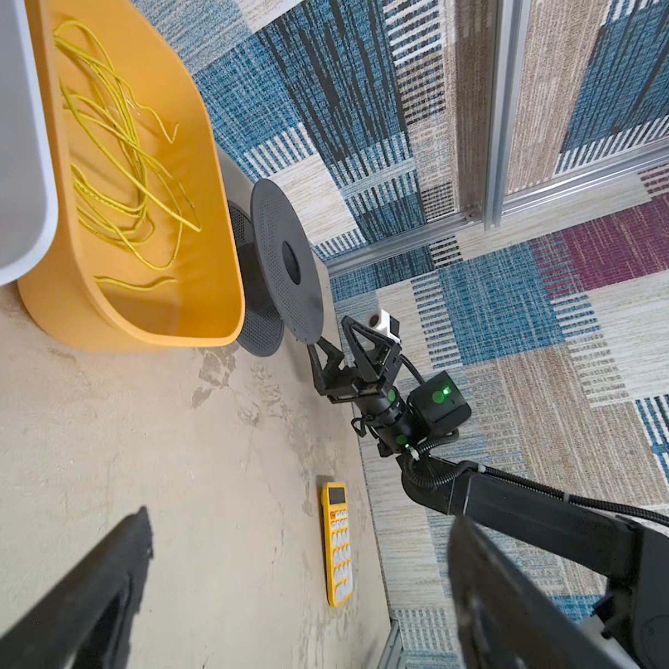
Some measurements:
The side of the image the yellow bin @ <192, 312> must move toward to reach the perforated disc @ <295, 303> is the right.
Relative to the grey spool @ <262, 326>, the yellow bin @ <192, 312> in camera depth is closer.
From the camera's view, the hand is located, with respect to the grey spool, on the right.
